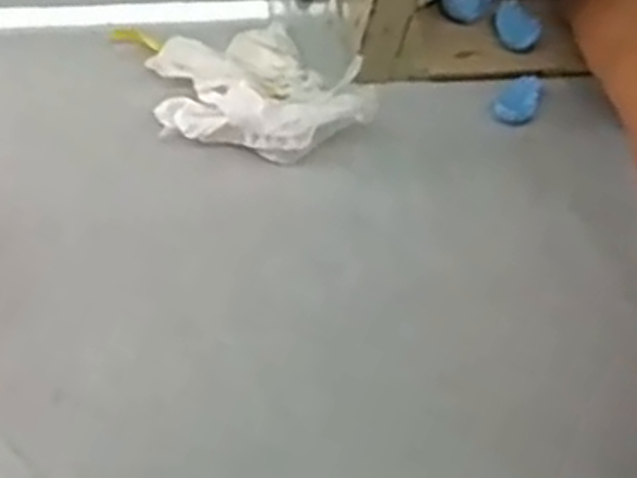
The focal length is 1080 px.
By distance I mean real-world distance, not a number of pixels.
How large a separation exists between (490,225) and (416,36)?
107mm

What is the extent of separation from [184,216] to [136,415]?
0.097m

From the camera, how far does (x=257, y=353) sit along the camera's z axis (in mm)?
505

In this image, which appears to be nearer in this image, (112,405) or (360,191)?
(112,405)

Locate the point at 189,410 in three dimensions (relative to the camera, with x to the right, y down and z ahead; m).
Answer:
(-0.059, 0.078, 0.489)

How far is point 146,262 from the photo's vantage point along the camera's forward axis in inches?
19.78

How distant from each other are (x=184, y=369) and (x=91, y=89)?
0.149 metres

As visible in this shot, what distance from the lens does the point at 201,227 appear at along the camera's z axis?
514 millimetres

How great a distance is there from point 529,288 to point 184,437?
0.588 ft

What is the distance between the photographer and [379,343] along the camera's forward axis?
51.6 cm

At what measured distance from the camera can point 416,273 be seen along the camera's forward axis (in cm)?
52.7

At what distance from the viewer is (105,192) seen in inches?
20.19

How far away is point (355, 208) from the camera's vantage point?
1.747 feet

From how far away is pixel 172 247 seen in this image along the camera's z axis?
50.8 centimetres

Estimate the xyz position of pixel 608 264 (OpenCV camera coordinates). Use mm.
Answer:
(138, 12, 522)

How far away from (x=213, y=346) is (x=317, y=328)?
0.051 m

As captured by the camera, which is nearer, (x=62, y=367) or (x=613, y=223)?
(x=62, y=367)

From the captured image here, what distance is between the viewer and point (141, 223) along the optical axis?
50.9 centimetres

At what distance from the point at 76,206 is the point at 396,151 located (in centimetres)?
16.0

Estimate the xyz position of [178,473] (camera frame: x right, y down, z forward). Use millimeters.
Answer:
(-62, 104, 478)
